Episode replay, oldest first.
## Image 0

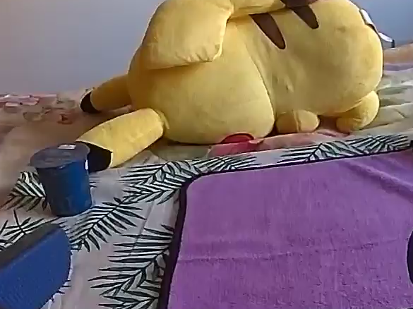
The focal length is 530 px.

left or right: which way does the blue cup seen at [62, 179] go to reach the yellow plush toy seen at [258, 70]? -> right
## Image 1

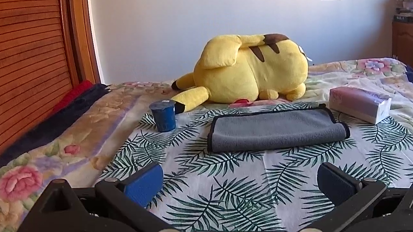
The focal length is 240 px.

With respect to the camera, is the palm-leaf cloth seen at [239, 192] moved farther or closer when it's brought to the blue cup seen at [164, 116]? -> farther
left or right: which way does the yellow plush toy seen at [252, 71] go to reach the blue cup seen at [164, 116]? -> left
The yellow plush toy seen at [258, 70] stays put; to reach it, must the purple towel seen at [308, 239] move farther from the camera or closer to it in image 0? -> farther
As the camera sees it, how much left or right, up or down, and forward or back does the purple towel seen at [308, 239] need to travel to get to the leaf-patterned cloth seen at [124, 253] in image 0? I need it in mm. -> 172 millimeters to the left, then 19 millimeters down, then 12 millimeters forward
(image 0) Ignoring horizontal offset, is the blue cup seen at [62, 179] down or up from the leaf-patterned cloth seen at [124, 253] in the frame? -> up
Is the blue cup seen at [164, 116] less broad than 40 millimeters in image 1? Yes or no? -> no
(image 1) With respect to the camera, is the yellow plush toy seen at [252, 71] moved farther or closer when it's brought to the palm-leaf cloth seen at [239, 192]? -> closer
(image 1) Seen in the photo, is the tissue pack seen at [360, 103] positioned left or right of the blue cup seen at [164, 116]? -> right
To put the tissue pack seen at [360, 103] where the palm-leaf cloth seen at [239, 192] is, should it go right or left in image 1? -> left
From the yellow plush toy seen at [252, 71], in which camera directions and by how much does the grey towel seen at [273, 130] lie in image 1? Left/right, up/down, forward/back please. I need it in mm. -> 34 millimeters to the right, then 169 millimeters down, then 250 millimeters back
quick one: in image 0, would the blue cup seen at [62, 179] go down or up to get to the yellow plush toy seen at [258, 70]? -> up
